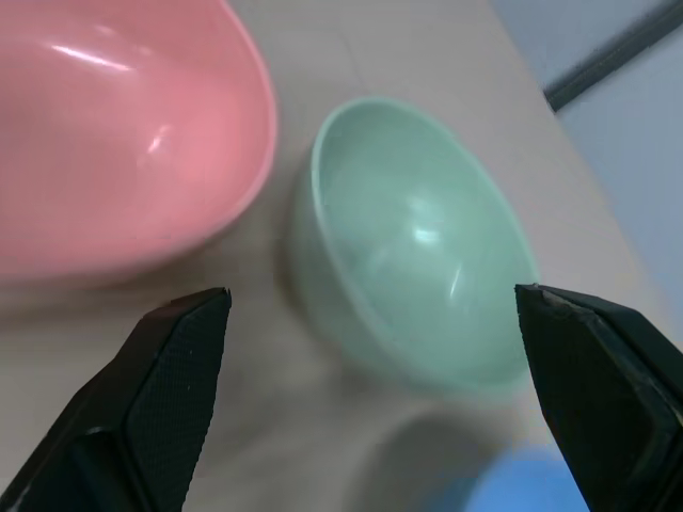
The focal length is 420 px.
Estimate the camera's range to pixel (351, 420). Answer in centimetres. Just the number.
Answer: 19.3
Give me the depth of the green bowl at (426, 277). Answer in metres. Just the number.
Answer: 0.244
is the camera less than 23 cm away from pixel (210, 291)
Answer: Yes
